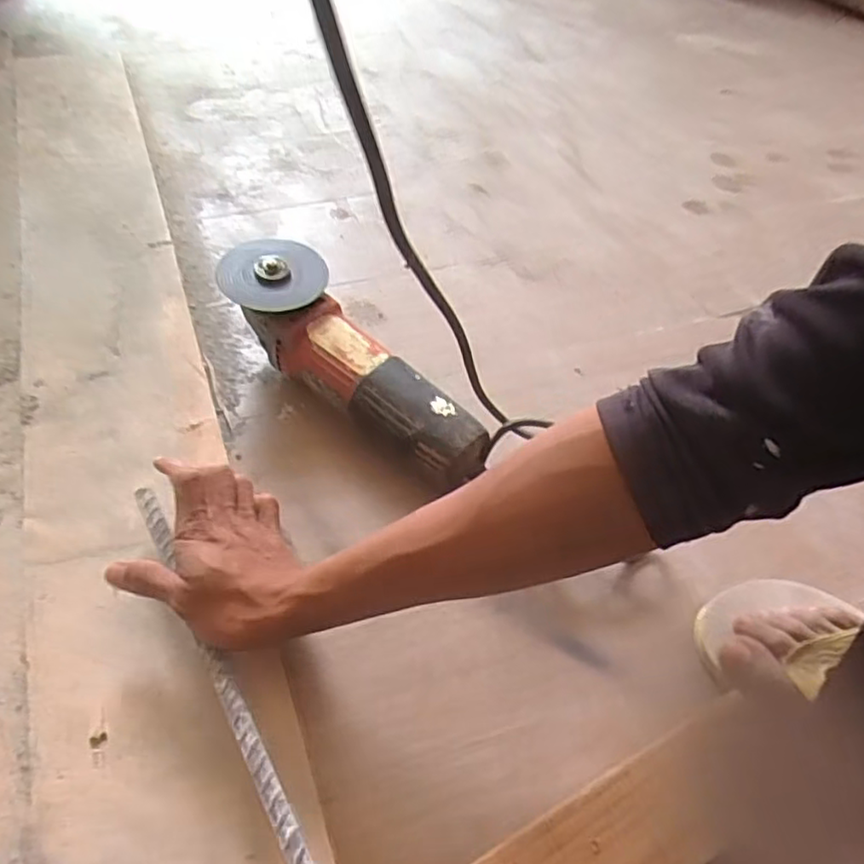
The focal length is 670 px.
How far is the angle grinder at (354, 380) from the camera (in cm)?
54.7
